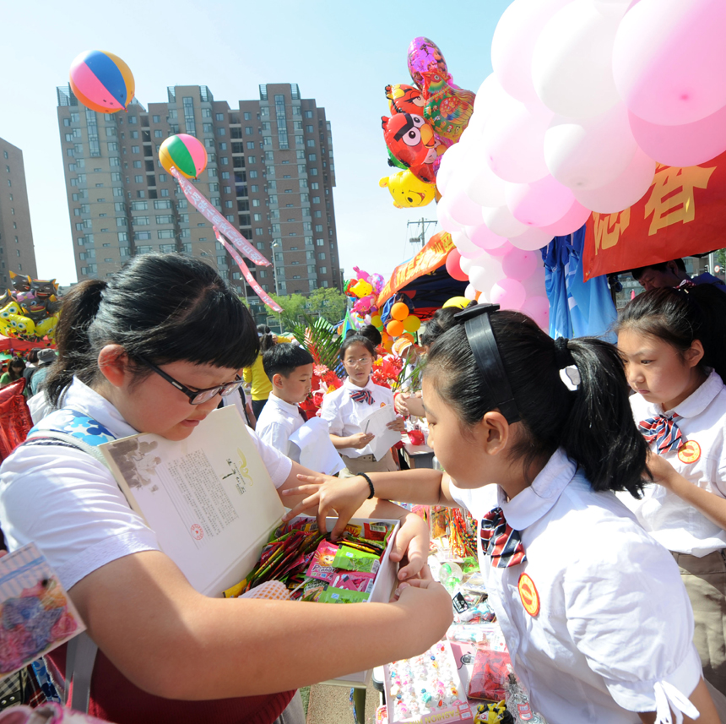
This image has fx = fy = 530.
- Is it pixel column 665, row 71 or pixel column 634, row 344 that's closer to the camera?
= pixel column 665, row 71
- how about the black eyeglasses at column 197, row 393, is it farther than 0.33 m from the camera
Reply YES or NO.
= YES
- Tell me the distance from the viewpoint to the girl wearing glasses at column 357, row 409. (Unit: meters) A rough figure will do. Leave out the unit.
= 2.40
- Is the pink balloon at column 517, row 141 nearer than 2.4 m to the camera or not? Reply YES or NO.
= YES
- I'd like to know the distance between the pink balloon at column 517, row 141 and the girl wearing glasses at column 357, row 409. (Unit: meters) A rough figure will do. Leave out the unit.
= 1.44
